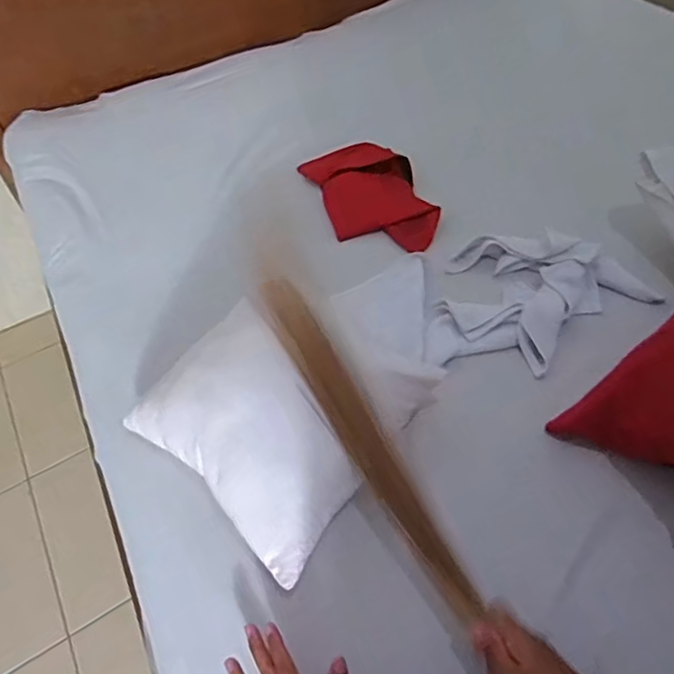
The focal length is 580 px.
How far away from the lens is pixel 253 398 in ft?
2.08

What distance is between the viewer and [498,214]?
1.22m

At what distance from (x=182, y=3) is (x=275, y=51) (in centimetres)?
23.5

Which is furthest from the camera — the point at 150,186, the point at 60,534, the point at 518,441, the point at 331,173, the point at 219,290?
the point at 60,534

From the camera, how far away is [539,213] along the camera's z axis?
113.4 cm

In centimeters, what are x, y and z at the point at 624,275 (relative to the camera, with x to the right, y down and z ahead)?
(42.0, -9.1, 81.0)

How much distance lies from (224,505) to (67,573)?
2.849ft

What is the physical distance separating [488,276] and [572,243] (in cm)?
13.5

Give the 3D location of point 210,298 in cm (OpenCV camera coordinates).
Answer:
(-19.2, -6.0, 90.0)

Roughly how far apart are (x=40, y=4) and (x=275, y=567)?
4.307 ft

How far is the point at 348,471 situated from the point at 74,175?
35.32 inches

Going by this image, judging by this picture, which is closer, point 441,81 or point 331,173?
point 331,173

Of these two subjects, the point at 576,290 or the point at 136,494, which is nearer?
the point at 136,494

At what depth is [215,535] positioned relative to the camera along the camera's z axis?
2.139 feet

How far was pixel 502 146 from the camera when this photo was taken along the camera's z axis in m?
1.17

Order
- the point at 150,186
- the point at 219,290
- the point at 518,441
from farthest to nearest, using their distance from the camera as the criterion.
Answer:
the point at 150,186
the point at 219,290
the point at 518,441

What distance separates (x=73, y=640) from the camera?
3.851ft

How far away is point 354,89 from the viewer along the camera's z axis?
1341 millimetres

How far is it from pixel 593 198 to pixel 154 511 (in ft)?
2.87

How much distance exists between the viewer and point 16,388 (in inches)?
63.74

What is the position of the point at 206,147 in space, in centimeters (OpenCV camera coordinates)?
(-28.5, -42.0, 128.5)

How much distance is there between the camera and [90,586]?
4.080 feet

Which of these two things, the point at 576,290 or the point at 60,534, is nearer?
the point at 576,290
